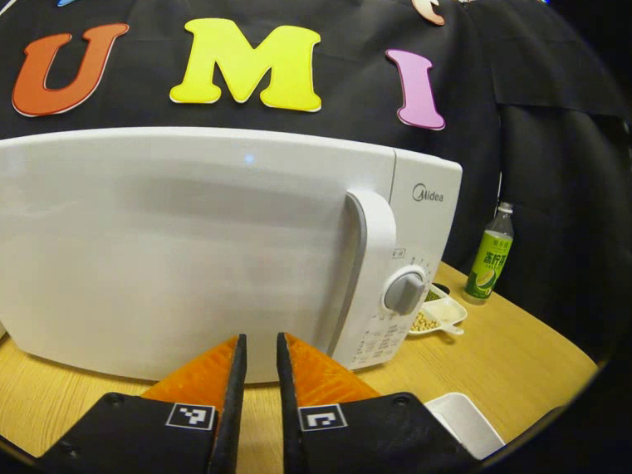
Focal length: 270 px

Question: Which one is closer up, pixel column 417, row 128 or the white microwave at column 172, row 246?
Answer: That would be the white microwave at column 172, row 246.

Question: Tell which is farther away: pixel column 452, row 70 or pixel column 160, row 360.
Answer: Farther: pixel column 452, row 70

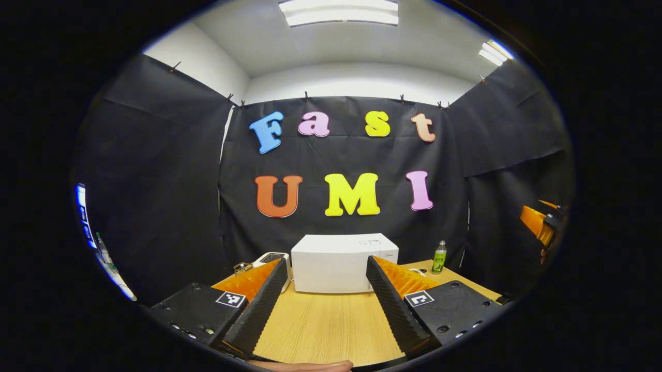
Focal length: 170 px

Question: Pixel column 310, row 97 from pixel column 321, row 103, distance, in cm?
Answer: Just about 11.6 cm.

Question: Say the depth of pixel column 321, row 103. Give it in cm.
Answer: That's 111.7 cm.

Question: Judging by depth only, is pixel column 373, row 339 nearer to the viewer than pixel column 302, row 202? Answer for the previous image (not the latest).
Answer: No.

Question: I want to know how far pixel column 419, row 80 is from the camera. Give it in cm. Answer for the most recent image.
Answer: About 149.7 cm from the camera.

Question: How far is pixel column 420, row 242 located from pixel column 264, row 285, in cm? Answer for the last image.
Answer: It comes to 113.3 cm.

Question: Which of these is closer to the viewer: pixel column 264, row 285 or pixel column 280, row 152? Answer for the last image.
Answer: It looks like pixel column 264, row 285 is nearer.

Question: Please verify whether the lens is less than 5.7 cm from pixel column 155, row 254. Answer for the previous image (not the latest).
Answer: No.

